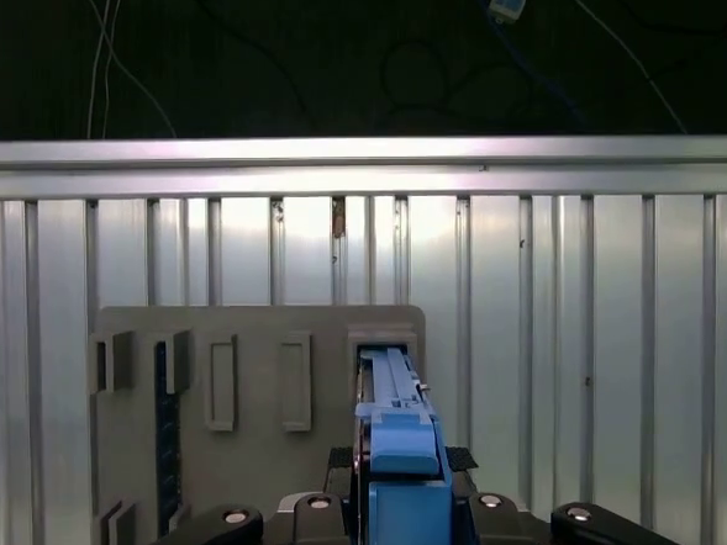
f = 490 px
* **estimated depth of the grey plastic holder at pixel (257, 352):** 30.5 cm
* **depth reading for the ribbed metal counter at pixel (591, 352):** 31.7 cm
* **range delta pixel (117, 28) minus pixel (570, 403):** 85.2 cm
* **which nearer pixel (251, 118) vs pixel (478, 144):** Pixel (478, 144)
